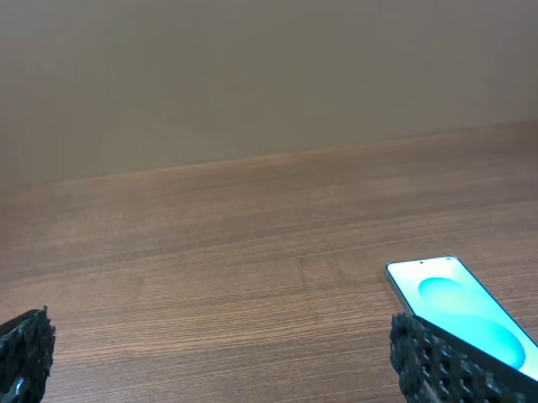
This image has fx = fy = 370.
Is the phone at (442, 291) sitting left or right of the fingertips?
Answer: right
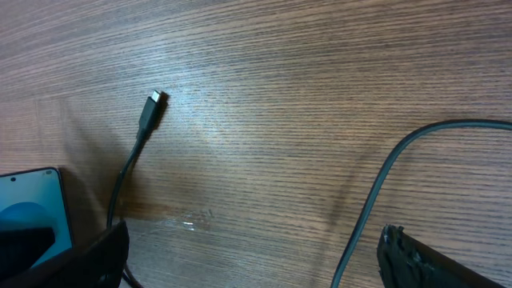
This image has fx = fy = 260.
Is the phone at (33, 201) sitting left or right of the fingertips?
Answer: left
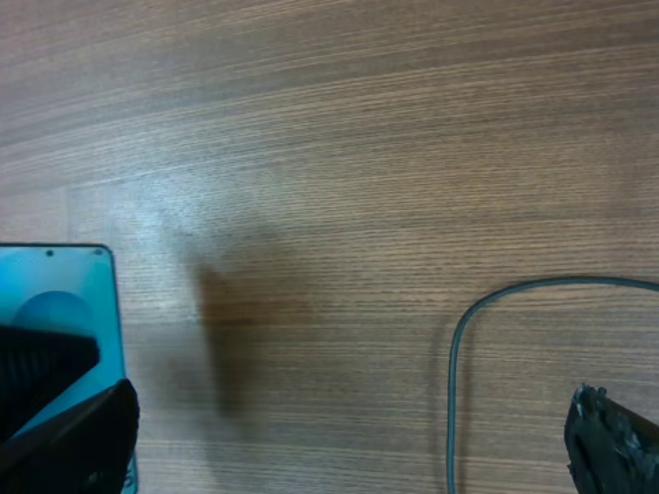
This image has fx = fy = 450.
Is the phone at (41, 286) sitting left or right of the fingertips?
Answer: left
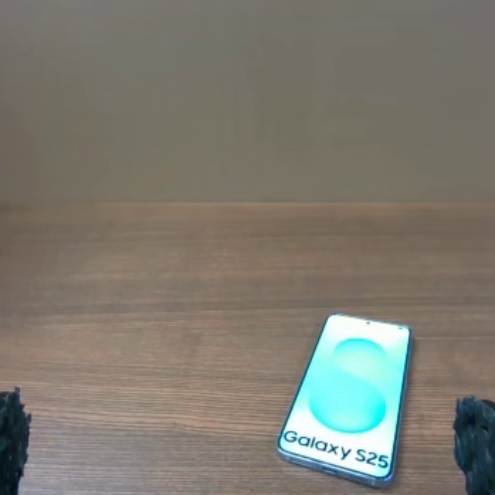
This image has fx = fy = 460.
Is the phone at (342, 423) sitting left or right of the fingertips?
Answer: right
